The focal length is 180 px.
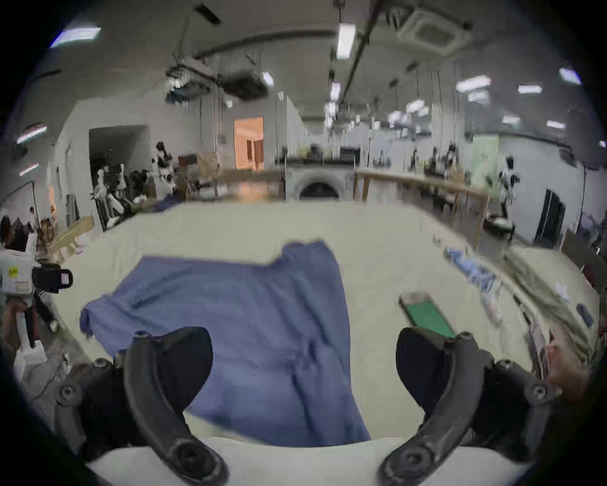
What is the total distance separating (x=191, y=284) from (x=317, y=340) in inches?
12.32

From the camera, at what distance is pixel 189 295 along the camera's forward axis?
0.333 meters

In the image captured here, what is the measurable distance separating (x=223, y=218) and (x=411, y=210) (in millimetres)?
1043

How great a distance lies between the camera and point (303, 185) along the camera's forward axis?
4.841 feet

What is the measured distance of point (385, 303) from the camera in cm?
32.9

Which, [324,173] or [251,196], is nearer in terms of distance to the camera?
[324,173]

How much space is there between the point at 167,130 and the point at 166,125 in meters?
0.171

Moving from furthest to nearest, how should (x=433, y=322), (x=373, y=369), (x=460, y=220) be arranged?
(x=460, y=220) → (x=433, y=322) → (x=373, y=369)

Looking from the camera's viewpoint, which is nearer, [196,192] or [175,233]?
[175,233]

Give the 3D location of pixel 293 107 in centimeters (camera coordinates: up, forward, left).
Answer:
(519.5, 562.1, 39.4)

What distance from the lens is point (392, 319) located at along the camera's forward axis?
0.292 metres

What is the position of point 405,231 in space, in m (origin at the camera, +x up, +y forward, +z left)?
(0.049, 0.662, -0.419)

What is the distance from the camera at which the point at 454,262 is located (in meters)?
0.451

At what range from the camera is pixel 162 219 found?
830 mm

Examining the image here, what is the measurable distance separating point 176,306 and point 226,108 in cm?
718.5

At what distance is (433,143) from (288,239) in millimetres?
6885

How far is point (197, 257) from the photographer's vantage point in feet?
1.557

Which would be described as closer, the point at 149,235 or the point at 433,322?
the point at 433,322

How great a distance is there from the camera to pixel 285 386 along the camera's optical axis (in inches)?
7.36

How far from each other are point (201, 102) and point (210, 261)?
692.3 cm

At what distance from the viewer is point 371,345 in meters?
0.248

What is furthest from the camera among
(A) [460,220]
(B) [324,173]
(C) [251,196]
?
(A) [460,220]

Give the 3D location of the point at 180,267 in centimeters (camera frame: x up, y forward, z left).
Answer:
(-6.7, 42.0, 34.1)
